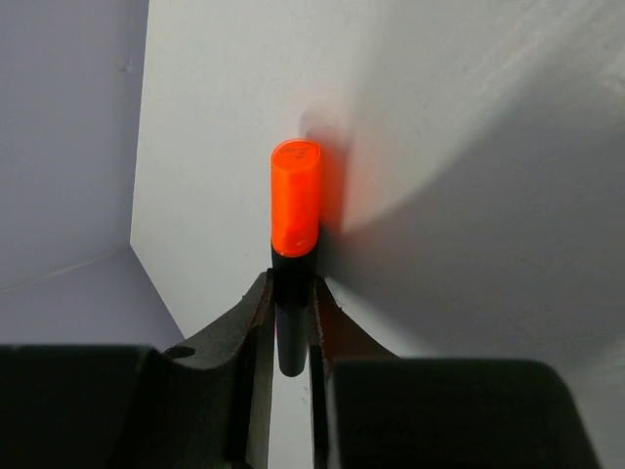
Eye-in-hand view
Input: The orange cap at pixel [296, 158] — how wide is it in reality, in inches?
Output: About 0.6 in.
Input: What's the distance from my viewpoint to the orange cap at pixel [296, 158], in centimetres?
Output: About 11.7 cm.
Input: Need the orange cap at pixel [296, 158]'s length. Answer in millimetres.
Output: About 39 mm.
